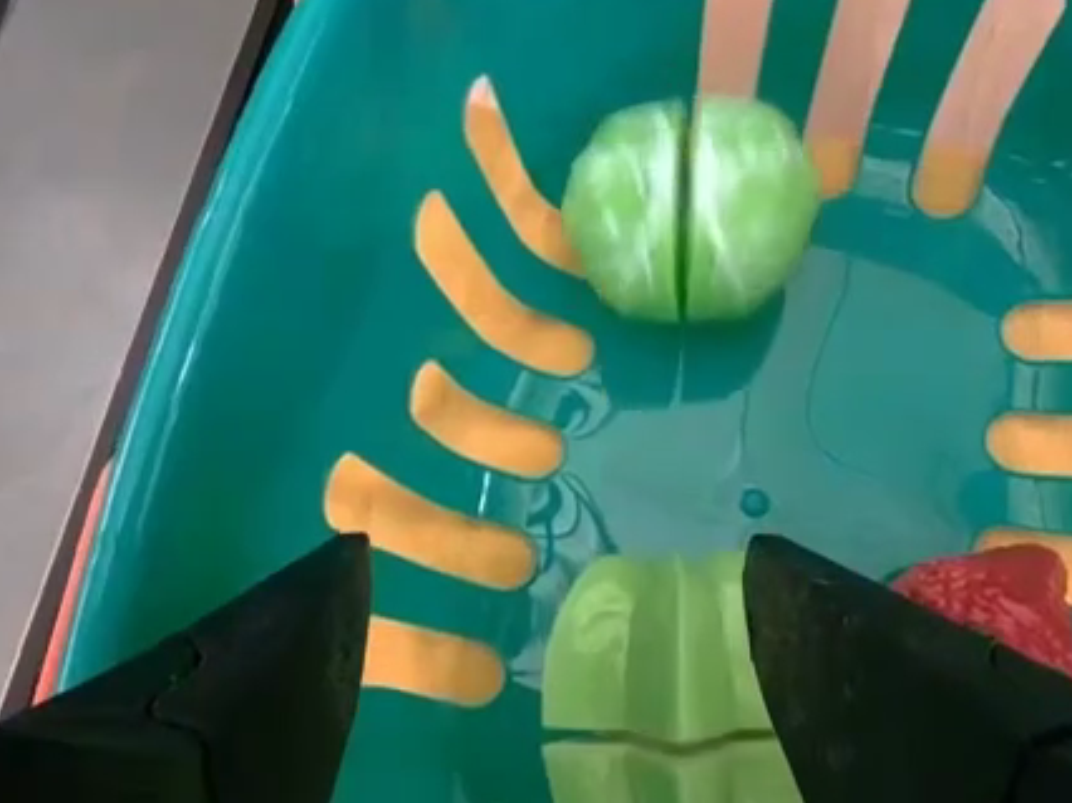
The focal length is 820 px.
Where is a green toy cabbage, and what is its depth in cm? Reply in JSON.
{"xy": [690, 240], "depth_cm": 15.8}
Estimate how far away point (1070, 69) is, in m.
0.160
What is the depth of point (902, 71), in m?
0.174
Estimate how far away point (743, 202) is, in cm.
15.6
